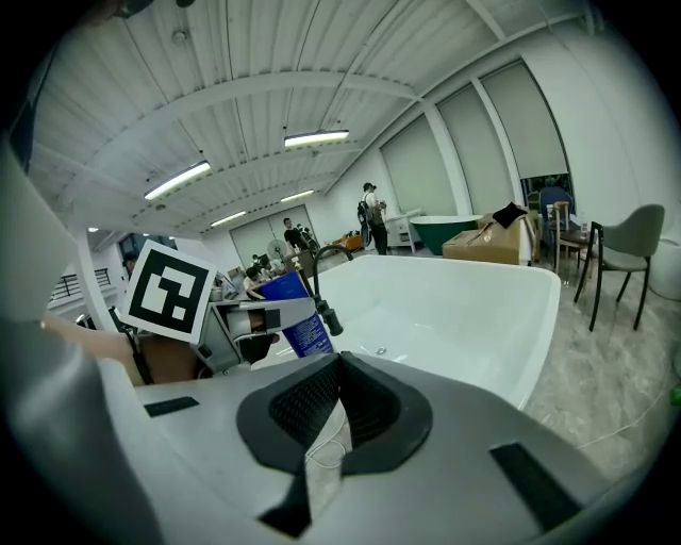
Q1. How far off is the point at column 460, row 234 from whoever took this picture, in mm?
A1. I'd estimate 1584 mm.

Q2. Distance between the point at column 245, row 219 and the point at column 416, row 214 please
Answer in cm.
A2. Approximately 515.2 cm.

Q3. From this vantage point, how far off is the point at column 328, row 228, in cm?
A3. Roughly 576.3 cm from the viewpoint.

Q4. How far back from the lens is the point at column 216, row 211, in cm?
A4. The camera is 396.8 cm from the point at column 216, row 211.

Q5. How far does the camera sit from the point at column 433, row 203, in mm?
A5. The camera is 2844 mm from the point at column 433, row 203.

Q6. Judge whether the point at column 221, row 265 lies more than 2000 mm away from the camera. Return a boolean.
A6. True

